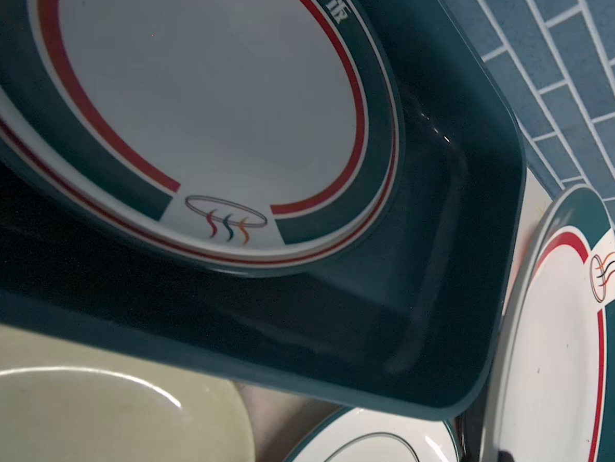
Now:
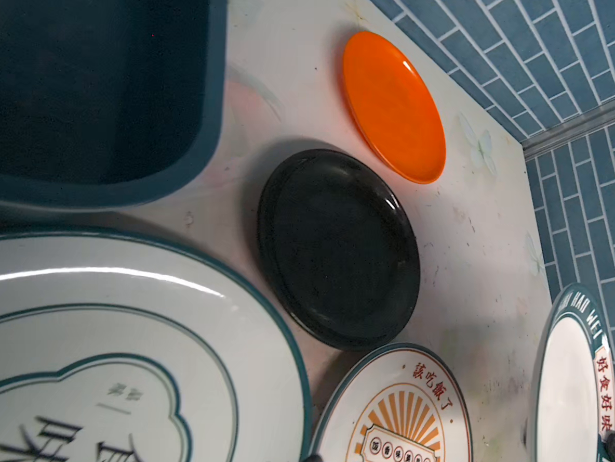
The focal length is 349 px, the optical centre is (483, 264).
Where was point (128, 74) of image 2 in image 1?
[437, 289]
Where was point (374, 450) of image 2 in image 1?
out of view
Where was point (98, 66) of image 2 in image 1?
[427, 283]
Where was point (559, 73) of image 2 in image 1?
out of view
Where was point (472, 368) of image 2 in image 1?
out of view
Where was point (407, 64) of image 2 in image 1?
hidden
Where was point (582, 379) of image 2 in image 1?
out of view
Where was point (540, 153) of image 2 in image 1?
out of view
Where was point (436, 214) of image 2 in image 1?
hidden
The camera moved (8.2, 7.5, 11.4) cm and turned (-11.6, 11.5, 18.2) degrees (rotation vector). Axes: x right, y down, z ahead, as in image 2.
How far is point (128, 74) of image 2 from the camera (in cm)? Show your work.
Match in image 1: (437, 289)
Lens distortion: small, but non-square pixels can throw off triangulation
Depth by eye ≈ 18.2 cm
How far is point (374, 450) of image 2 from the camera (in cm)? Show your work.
Match in image 1: out of view, so can't triangulate
Depth by eye ≈ 27.0 cm
